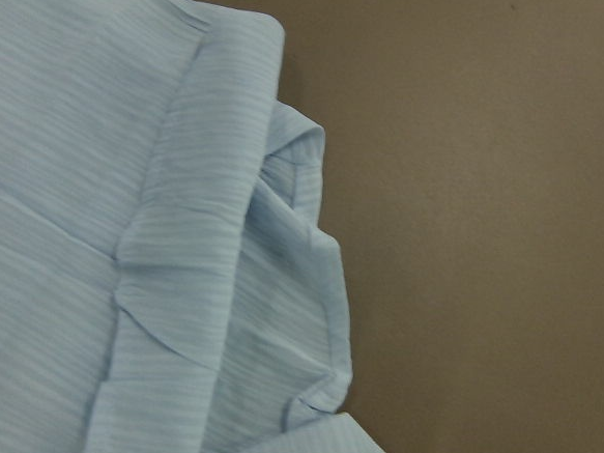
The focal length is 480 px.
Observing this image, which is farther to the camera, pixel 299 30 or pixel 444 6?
pixel 444 6

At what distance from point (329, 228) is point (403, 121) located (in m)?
0.080

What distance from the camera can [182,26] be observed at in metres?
0.271

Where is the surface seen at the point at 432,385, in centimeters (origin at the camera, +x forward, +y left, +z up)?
(24.7, -6.7, -8.1)

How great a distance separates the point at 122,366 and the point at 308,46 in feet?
0.668

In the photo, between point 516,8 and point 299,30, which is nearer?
point 299,30

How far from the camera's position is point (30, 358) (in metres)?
0.221

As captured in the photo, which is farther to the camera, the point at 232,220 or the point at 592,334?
the point at 592,334

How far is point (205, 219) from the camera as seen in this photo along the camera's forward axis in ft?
0.758

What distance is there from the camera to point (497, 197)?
0.919 ft

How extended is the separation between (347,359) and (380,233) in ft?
0.229

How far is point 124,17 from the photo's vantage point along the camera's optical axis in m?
0.271

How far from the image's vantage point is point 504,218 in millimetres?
277

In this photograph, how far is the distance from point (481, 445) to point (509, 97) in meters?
0.202

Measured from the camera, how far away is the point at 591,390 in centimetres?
26.0

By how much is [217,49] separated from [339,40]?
7.6cm

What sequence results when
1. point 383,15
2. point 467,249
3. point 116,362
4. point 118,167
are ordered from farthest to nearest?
1. point 383,15
2. point 467,249
3. point 118,167
4. point 116,362

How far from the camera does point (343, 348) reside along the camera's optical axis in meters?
0.244

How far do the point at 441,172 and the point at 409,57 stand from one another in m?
0.076

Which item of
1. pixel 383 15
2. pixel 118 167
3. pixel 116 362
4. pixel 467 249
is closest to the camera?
pixel 116 362

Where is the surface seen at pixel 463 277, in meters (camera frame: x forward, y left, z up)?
(0.264, -0.089, -0.028)

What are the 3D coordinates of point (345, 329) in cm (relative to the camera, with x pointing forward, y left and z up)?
(24.7, -2.2, -5.3)

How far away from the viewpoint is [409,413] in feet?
0.792
